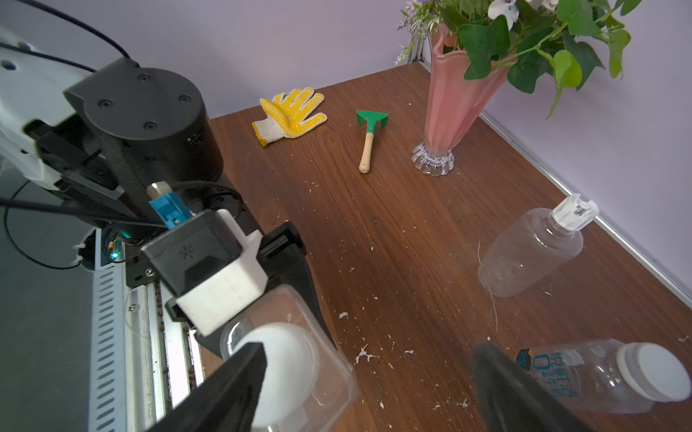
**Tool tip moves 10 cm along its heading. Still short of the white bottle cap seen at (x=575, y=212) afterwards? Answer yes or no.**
yes

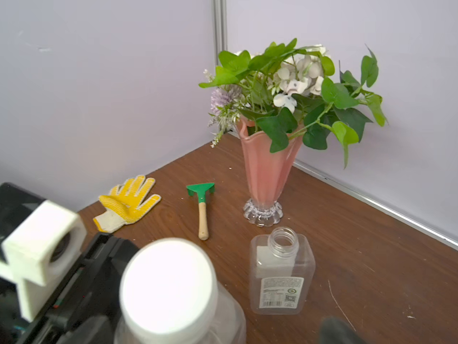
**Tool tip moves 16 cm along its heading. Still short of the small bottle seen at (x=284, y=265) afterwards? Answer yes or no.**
yes

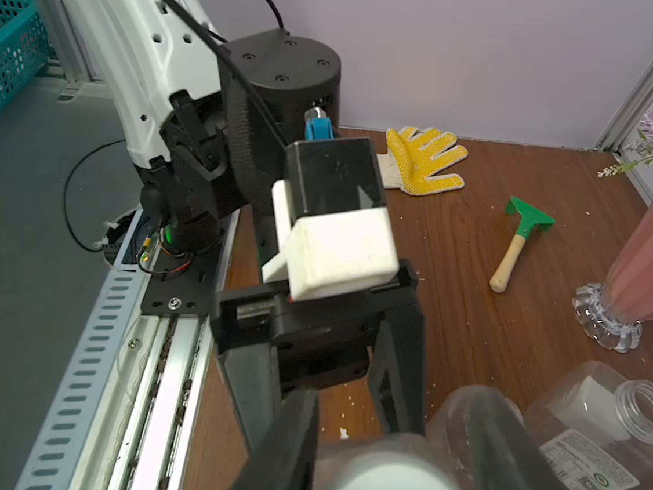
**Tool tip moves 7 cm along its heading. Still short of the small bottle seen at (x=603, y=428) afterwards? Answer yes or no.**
yes

